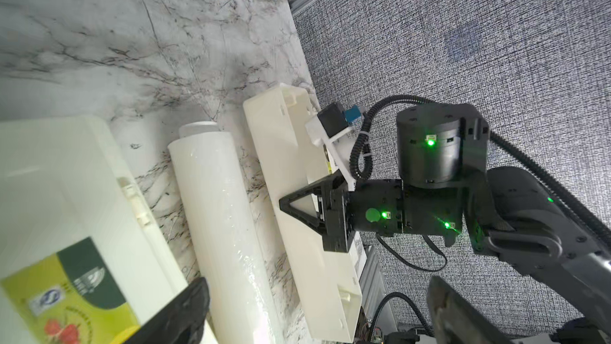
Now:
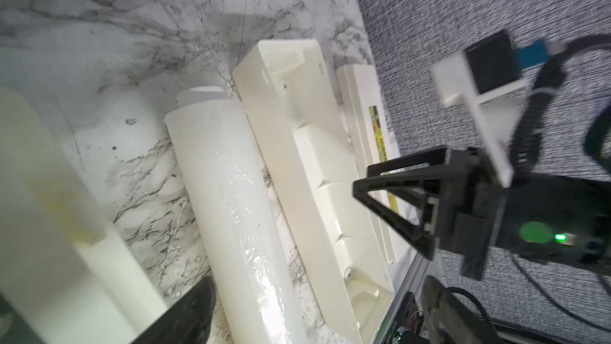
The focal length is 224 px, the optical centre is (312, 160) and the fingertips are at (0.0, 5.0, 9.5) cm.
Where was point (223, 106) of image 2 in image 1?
[218, 136]
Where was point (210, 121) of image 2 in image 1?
[206, 148]
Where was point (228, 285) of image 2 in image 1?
[215, 285]
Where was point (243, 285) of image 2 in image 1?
[227, 286]
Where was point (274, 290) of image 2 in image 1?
[255, 286]
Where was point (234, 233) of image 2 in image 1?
[221, 243]
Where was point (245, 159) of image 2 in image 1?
[234, 179]
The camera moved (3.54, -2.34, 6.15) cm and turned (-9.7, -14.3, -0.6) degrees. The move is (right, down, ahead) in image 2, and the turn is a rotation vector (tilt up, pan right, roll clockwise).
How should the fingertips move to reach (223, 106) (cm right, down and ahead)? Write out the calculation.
Same point in image 1: (218, 136)
Lens distortion: small
With the camera's turn undone = (218, 136) rotated by (9.7, 14.3, 0.6) degrees = (277, 99)
Disparity in x = 277 - 223 = 54 px
Pixels from centre = 277 - 312 = -35 px
Depth = (focal length * move right - pixels from centre * move ahead) / disparity = (224 * 3.54 - (-35) * 6.15) / 54 = (792.96 - (-215.25)) / 54 = 1008.21 / 54 = 18.7 cm
Right of the camera ≈ -7.5 cm
Down from the camera ≈ -4.3 cm
From the fingertips = (right, down, depth) - fingertips = (-7.5, -4.3, 18.7) - (0.0, 5.0, 9.5) = (-7.5, -9.3, 9.2) cm
Would closing now pinch that exact spot? no
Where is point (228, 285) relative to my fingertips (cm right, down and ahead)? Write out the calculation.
Same point in image 1: (215, 285)
Lens distortion: small
With the camera's turn undone = (215, 285) rotated by (9.7, 14.3, 0.6) degrees = (280, 232)
Disparity in y = 232 - 285 = -53 px
Pixels from centre = 232 - 160 = 72 px
Depth = (focal length * move down - pixels from centre * move ahead) / disparity = (224 * (-2.34) - 72 * 6.15) / (-53) = (-524.16 - 442.8) / (-53) = -966.96 / (-53) = 18.2 cm
Right of the camera ≈ -6.9 cm
Down from the camera ≈ 9.5 cm
From the fingertips = (right, down, depth) - fingertips = (-6.9, 9.5, 18.2) - (0.0, 5.0, 9.5) = (-6.9, 4.5, 8.7) cm
Would closing now pinch that exact spot? no
